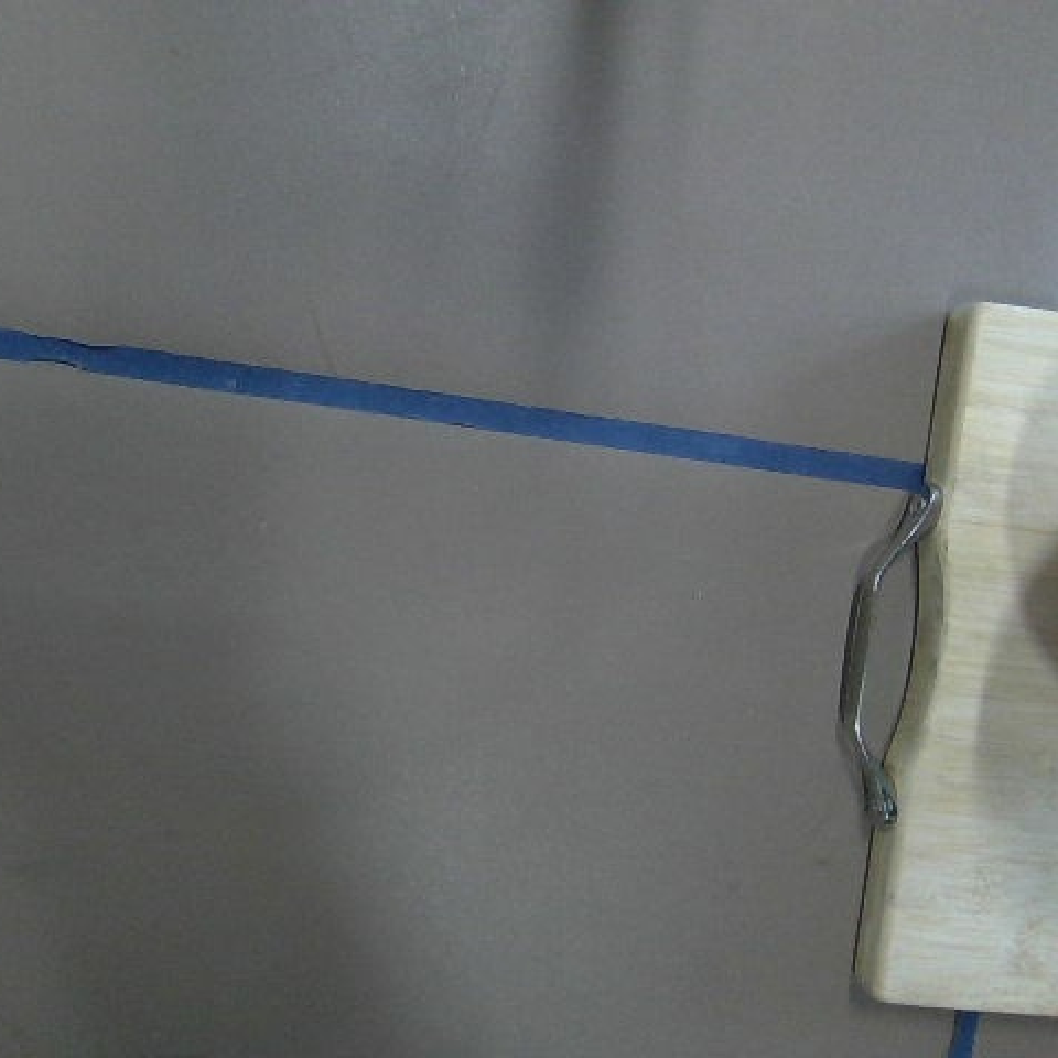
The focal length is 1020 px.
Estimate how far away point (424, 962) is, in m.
0.349
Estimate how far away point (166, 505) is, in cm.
33.6
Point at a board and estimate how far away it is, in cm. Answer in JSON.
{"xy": [995, 909], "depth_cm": 34.6}
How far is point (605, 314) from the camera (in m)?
0.342
